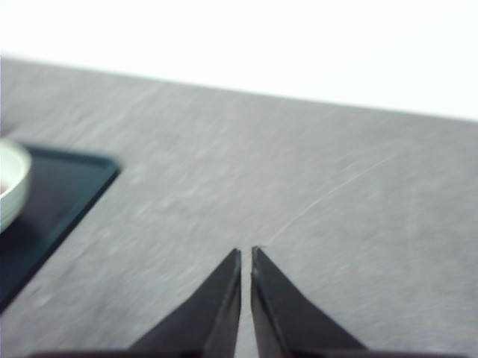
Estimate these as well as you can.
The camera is 24cm above the table.
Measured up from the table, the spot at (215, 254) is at 0cm.
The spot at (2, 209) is 5cm above the table.
